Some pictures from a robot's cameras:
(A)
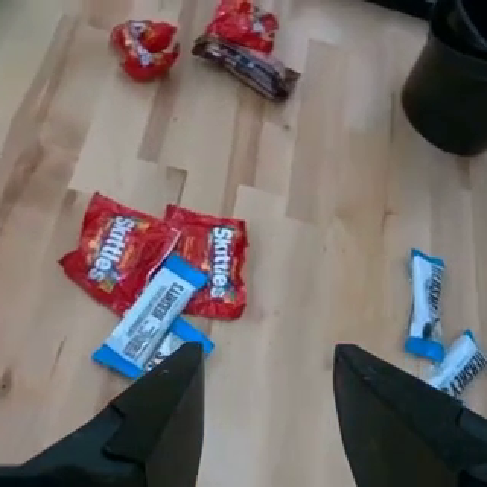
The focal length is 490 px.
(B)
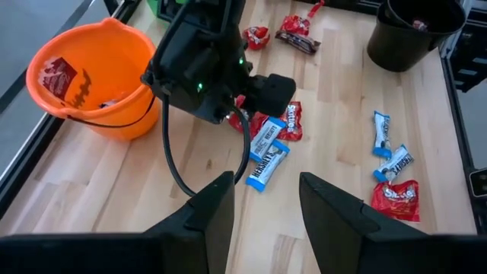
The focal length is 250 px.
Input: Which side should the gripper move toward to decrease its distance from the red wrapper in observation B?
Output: right
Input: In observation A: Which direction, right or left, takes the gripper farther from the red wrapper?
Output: right
